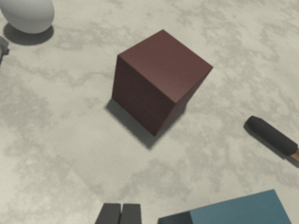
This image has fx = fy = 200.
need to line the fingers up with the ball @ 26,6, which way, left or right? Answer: left
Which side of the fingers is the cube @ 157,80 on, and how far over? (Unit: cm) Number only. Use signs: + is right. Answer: +2.0
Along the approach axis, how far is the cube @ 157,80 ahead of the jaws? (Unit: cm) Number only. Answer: 1.9
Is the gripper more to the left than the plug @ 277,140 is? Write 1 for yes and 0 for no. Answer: 1
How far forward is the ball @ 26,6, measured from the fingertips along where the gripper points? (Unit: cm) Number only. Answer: 5.7
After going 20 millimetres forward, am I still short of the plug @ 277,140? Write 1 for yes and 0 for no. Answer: 1
